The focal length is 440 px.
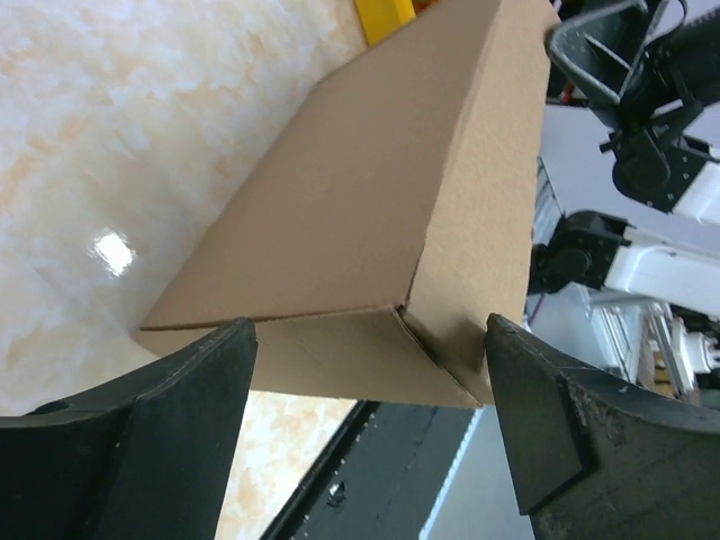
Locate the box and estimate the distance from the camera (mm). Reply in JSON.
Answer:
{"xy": [371, 203], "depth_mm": 173}

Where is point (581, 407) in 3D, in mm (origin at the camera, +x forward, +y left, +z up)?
(80, -40, -25)

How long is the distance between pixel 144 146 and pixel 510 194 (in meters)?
0.214

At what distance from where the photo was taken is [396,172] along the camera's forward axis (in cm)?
17.7

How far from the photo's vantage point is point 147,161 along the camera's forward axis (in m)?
0.263

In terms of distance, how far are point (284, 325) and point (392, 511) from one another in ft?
0.909

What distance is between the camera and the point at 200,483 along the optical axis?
0.334 feet

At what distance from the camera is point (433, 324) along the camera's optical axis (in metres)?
0.132

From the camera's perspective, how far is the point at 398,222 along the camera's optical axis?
0.153m

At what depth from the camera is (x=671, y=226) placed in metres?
0.717

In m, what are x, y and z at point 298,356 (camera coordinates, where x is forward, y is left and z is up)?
(0.174, 0.027, -0.034)

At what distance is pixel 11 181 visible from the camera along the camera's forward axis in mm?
212

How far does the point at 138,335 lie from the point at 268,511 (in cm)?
14.5

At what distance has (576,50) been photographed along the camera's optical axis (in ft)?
0.928

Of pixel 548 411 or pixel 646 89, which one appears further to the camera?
pixel 646 89

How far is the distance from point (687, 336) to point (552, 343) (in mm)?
946

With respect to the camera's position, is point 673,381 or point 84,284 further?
point 673,381

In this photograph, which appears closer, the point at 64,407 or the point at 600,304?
the point at 64,407
